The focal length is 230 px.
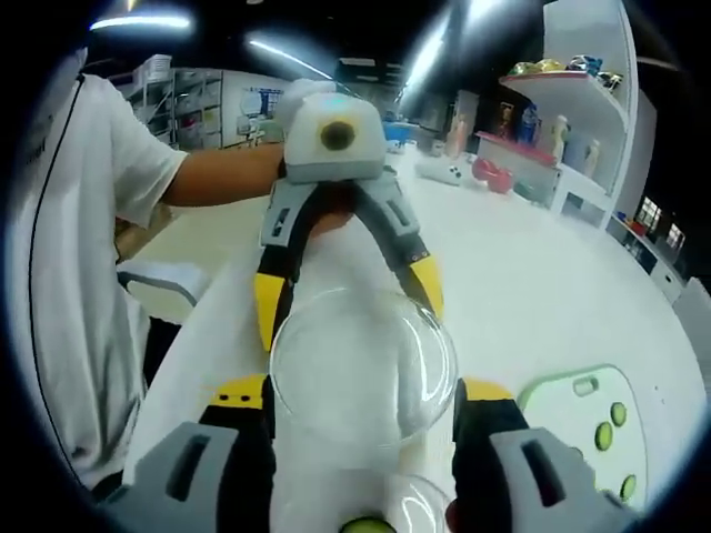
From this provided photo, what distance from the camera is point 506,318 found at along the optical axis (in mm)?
202

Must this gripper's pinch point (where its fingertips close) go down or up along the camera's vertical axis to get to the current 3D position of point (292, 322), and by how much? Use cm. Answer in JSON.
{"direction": "up", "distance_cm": 2.1}

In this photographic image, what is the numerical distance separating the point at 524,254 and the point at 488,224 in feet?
0.312

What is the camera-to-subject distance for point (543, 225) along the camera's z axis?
17.20 inches

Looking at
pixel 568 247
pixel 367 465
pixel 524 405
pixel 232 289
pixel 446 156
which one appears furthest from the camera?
pixel 446 156

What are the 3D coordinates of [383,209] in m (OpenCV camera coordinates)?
(0.012, -0.043, 0.170)

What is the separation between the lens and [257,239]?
27.3cm

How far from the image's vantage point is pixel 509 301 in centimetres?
22.1

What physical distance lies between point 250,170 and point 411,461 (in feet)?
1.058

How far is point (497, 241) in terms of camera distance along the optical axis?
330 mm

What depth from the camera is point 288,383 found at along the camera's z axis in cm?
11.1

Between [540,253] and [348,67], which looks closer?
[540,253]

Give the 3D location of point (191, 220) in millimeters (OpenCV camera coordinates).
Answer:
(-1859, -491, 1930)

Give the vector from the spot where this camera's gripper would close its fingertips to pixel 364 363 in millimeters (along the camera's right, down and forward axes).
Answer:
(-13, 1, 1)

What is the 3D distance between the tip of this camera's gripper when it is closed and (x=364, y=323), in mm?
33

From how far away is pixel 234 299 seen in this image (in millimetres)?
191

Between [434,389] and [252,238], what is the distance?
0.870ft

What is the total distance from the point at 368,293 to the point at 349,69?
7104 millimetres

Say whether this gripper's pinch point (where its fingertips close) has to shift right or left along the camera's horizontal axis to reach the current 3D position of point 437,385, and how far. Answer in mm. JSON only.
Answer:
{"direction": "right", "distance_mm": 27}

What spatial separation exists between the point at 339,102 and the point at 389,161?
2.014ft

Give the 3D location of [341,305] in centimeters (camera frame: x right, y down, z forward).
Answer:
(-1.7, 2.6, 15.6)

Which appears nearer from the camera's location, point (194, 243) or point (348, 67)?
point (194, 243)

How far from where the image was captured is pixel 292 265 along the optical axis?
15.2cm

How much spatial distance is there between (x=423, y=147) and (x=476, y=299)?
3.254 ft

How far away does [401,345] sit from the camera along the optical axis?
0.139 metres

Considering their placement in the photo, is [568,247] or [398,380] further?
[568,247]

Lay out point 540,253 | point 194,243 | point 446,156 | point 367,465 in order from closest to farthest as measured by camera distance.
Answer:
point 367,465
point 540,253
point 446,156
point 194,243
